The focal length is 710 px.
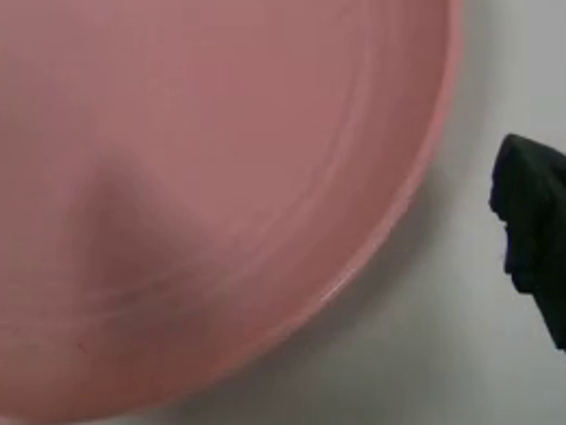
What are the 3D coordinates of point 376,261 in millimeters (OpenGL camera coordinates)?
(18, -10, -146)

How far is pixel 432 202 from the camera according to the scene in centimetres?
14.8

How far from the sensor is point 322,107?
0.149 metres

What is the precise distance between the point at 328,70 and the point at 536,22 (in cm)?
4.6

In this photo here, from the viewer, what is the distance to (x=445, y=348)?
5.59 inches

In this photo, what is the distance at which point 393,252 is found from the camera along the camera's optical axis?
0.146 metres

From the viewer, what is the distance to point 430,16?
13.9cm

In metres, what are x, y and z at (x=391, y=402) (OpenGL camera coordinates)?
(0.020, -0.036, -0.140)

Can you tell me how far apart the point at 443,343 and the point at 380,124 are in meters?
0.044

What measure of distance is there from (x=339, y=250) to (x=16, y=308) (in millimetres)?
67

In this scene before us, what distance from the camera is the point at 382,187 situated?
0.446ft

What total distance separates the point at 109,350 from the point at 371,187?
6.0 cm

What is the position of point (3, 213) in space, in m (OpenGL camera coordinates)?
(-0.061, 0.000, -0.148)

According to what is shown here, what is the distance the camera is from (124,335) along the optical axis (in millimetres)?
139

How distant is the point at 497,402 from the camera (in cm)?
14.0

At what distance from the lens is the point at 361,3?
0.149 m

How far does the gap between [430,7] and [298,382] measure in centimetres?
7.7

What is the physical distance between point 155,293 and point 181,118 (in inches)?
1.53
